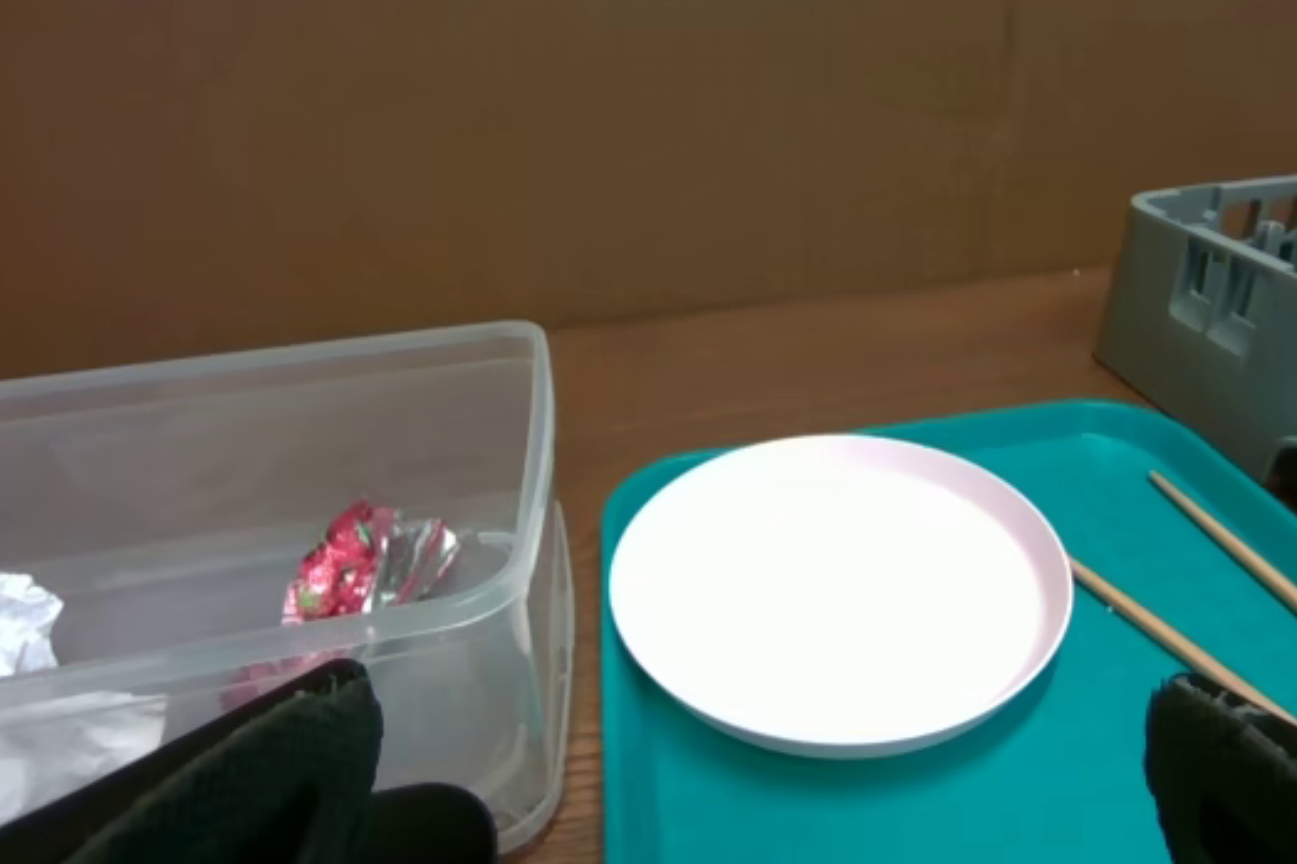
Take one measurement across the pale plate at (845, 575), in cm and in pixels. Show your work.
Real size ~ 18.0 cm
Edges: (610, 596), (1072, 596)
Size in the image = 1072 - 610 = 462 px
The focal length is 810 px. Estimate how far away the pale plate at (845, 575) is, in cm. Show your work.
Depth = focal length * real size / size in the image = 810 * 18.0 / 462 = 31.6 cm
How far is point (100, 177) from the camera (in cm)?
50.5
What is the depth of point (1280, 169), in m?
0.658
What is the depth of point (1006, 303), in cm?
61.1
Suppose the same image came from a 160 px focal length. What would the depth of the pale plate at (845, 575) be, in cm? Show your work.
Depth = focal length * real size / size in the image = 160 * 18.0 / 462 = 6.2 cm
